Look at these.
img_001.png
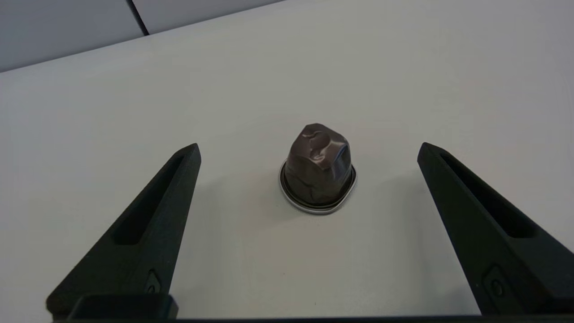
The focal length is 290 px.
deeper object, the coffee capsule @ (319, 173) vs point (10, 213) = point (10, 213)
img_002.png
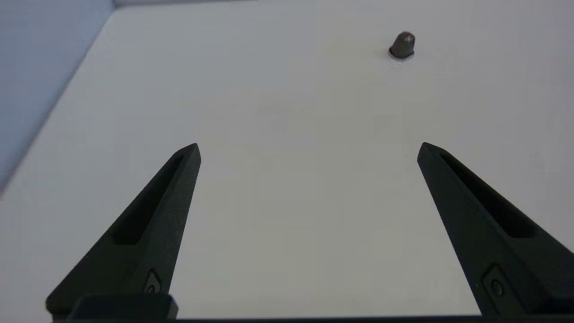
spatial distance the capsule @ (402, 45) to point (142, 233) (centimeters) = 41.4
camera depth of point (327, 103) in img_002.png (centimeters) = 36.8
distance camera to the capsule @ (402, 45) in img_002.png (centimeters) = 39.6
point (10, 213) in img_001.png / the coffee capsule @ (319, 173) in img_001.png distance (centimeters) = 15.7
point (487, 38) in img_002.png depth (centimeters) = 42.7
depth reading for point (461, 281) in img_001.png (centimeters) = 11.4
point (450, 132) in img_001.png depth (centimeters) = 15.7
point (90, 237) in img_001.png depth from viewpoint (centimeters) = 13.5
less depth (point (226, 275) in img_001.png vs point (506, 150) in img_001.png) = point (226, 275) in img_001.png
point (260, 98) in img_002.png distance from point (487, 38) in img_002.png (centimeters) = 35.2
